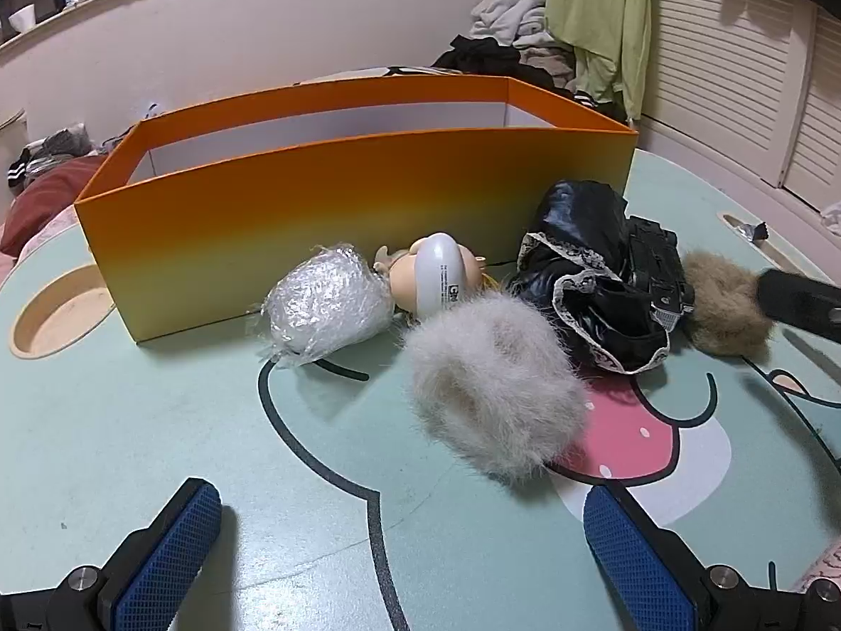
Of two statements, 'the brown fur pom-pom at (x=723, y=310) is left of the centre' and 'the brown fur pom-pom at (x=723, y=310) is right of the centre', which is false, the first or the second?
the first
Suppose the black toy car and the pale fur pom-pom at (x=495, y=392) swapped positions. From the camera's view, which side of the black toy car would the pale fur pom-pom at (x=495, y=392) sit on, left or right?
right
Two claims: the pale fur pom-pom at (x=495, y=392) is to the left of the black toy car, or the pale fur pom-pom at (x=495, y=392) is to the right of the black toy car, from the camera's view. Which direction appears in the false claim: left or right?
right
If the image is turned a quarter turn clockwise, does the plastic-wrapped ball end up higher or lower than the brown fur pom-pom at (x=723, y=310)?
higher
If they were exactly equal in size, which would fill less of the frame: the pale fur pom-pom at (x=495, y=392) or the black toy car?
the black toy car
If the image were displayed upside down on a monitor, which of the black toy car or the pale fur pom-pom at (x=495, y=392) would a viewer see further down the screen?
the black toy car
